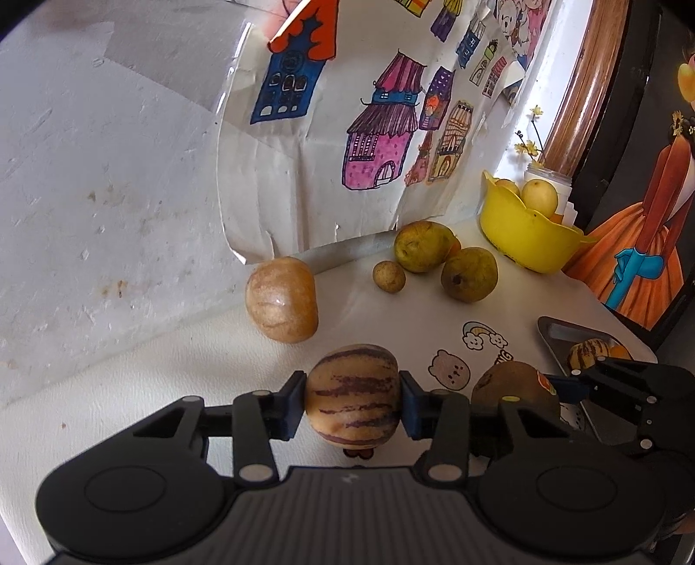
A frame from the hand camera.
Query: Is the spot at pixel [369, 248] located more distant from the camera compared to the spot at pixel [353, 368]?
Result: Yes.
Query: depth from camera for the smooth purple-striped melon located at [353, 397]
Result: About 4.8 inches.
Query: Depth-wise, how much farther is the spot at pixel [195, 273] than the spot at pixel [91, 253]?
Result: 2.4 inches more distance.
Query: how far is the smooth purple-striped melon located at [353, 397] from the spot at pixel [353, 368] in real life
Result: Looks like 0.5 inches.
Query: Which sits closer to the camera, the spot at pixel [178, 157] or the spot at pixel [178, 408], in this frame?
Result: It's the spot at pixel [178, 408].
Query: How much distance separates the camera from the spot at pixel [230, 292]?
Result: Its depth is about 7.9 inches.
